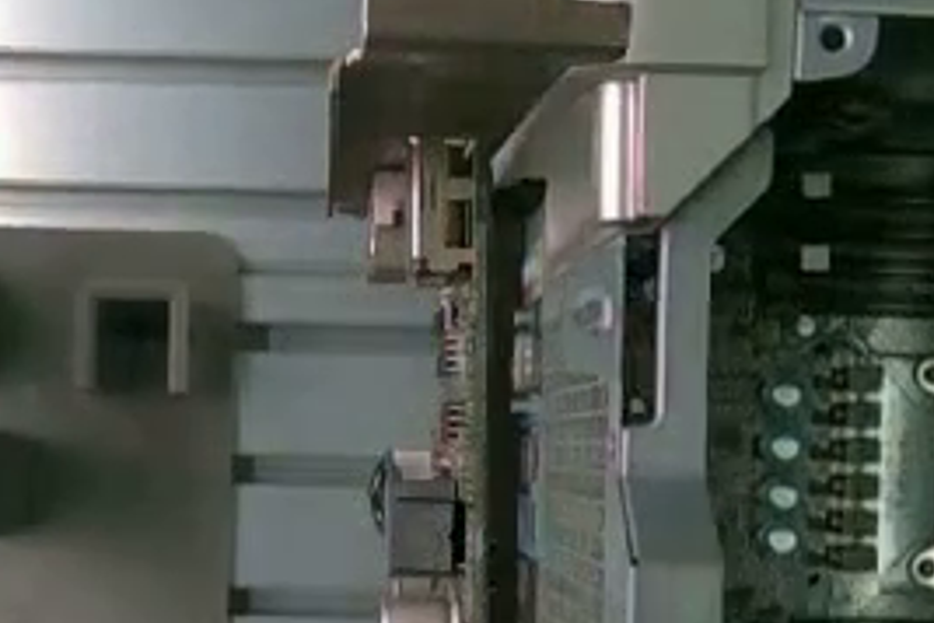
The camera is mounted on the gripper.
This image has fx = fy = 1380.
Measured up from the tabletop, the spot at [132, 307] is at 3.2 cm.
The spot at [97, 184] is 0.0 cm above the tabletop.
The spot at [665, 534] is 15.5 cm above the tabletop.
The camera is 40.8 cm above the tabletop.
